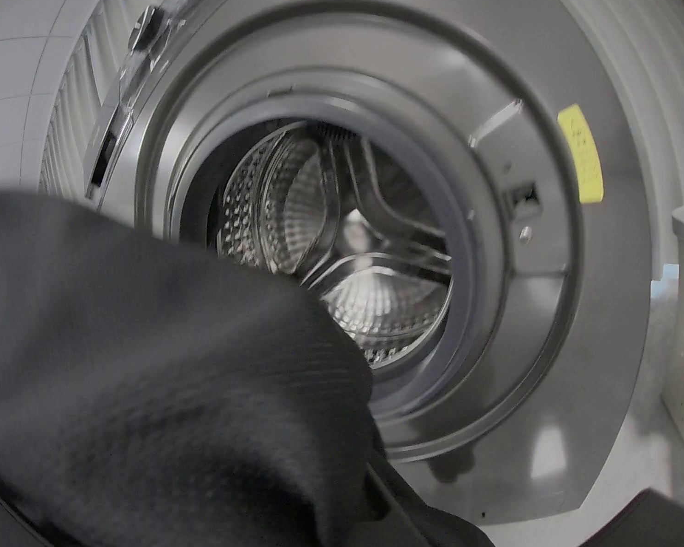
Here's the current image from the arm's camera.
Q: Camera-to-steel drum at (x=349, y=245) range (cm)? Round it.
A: Estimated at 49 centimeters.
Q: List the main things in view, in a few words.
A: Washing machine, dark fabric, yellow label, tiled wall
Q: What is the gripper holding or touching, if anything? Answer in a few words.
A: Possibly a dark cloth
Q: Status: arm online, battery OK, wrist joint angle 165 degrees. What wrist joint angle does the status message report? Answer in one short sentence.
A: The wrist joint angle is 165 degrees.
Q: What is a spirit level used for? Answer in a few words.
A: Checking if a surface is level
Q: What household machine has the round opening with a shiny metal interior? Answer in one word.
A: Washer
